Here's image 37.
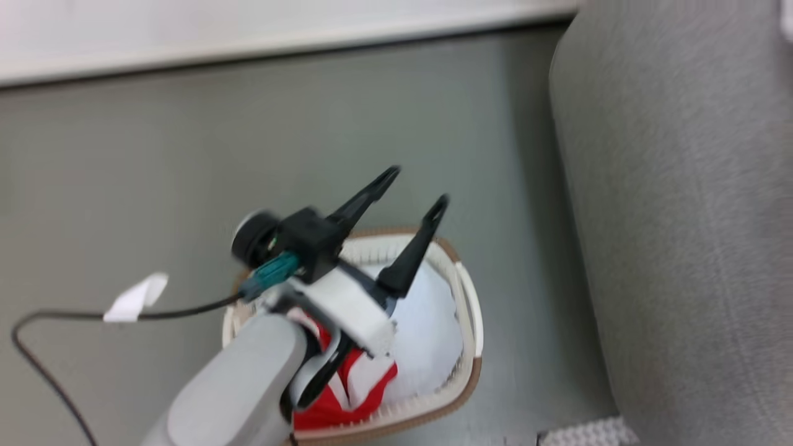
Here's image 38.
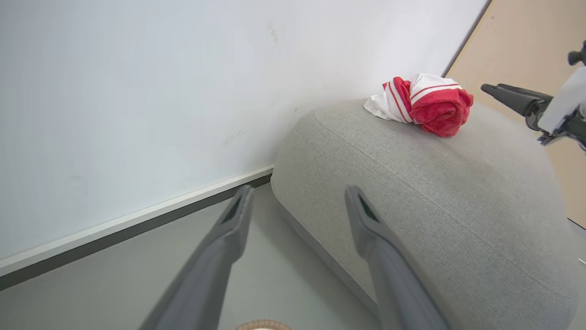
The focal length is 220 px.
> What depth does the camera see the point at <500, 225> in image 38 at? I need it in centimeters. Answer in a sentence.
It's 31.3 cm away.
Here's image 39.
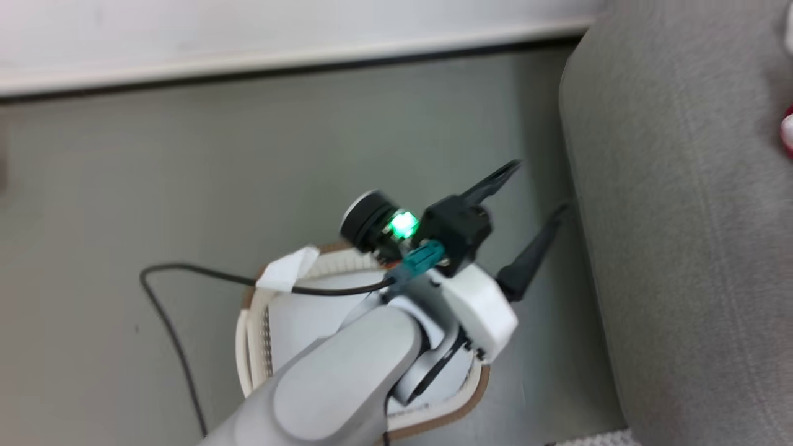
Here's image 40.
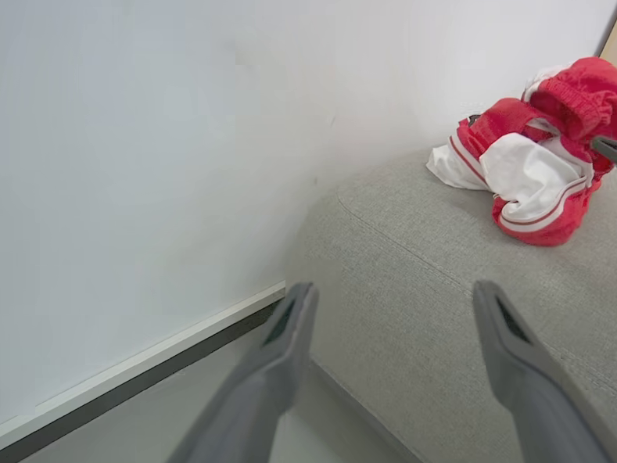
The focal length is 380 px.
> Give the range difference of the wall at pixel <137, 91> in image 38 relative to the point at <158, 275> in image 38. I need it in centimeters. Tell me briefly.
Approximately -11.8 cm.
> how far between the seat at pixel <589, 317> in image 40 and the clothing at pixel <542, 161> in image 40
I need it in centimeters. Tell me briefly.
About 15.1 cm, straight-line.
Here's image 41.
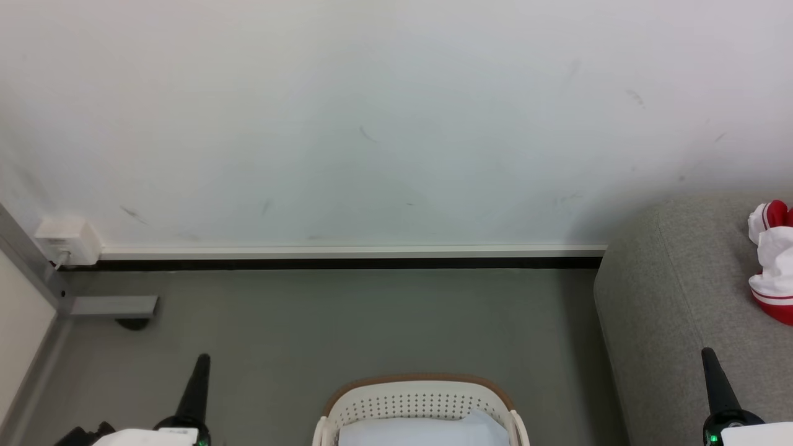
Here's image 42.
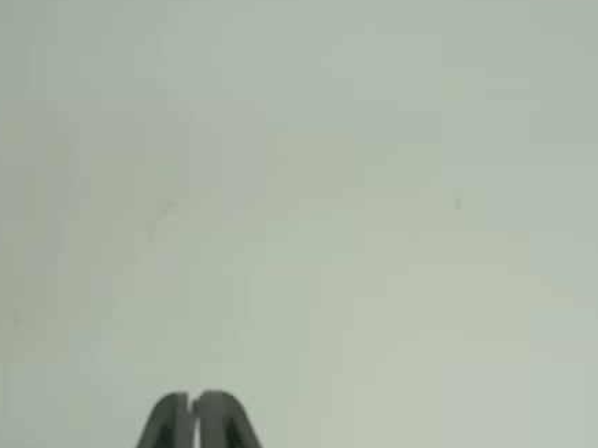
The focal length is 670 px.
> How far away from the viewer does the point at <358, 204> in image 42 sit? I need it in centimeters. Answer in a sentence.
I'd estimate 59.4 cm.
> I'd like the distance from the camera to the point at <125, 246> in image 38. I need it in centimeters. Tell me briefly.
Roughly 48.0 cm from the viewpoint.
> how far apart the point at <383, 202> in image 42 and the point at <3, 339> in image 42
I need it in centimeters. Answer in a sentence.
They're about 38.3 cm apart.
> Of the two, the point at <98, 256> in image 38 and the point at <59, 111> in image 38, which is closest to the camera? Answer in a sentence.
The point at <59, 111> in image 38 is in front.
